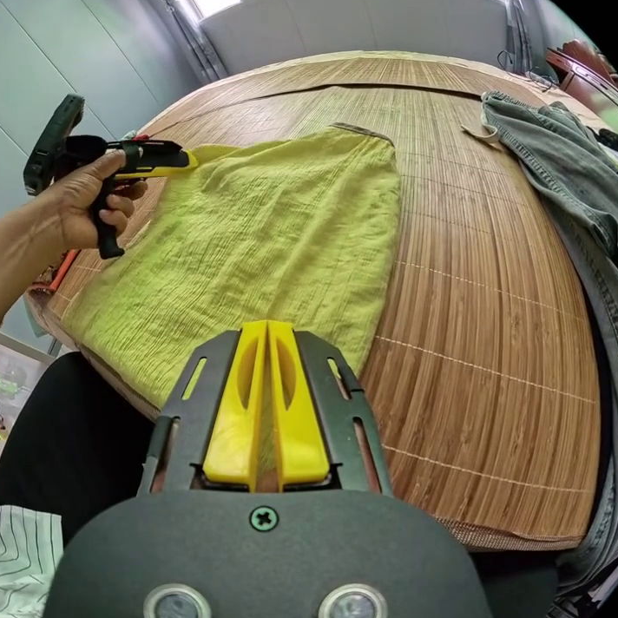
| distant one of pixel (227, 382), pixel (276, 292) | Pixel (276, 292) |
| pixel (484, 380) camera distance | 142 millimetres |
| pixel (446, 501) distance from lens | 109 millimetres |
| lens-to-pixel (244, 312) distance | 178 millimetres |
